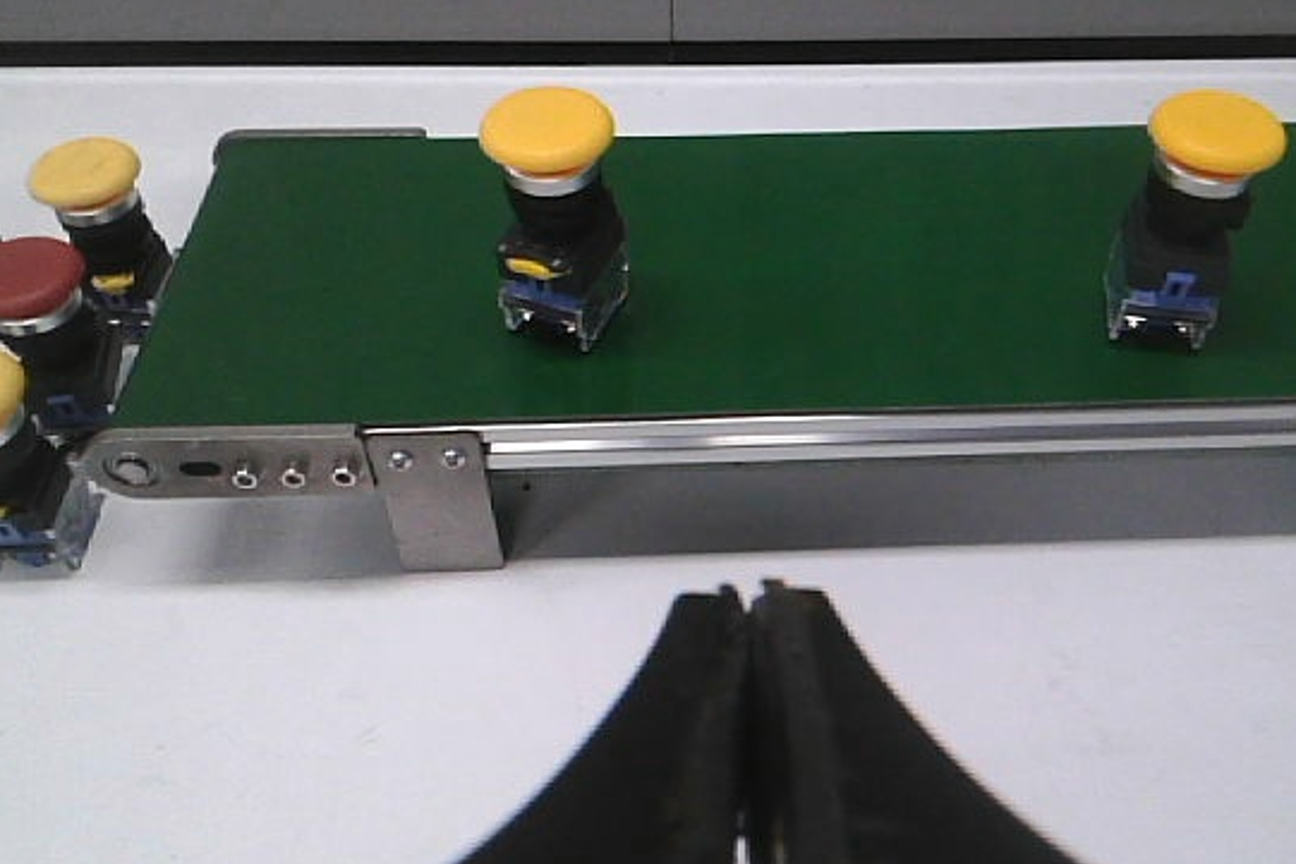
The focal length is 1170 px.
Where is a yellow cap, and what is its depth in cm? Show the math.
Location: (544, 130)
Endpoints: (480, 130), (614, 130)
Size in pixels = 614 - 480 = 134 px
Actual size ≈ 3.8 cm
Depth = focal length × actual size / size in pixels = 1170 × 3.8 / 134 = 33.2 cm
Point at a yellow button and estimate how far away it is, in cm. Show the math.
Location: (92, 171)
Endpoints: (32, 173), (137, 173)
Size in pixels = 137 - 32 = 105 px
Actual size ≈ 3.6 cm
Depth = focal length × actual size / size in pixels = 1170 × 3.6 / 105 = 40.1 cm
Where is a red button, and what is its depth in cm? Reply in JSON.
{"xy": [29, 274], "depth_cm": 38.4}
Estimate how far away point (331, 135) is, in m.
0.451
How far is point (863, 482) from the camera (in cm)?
43.0
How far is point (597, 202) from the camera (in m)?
0.353
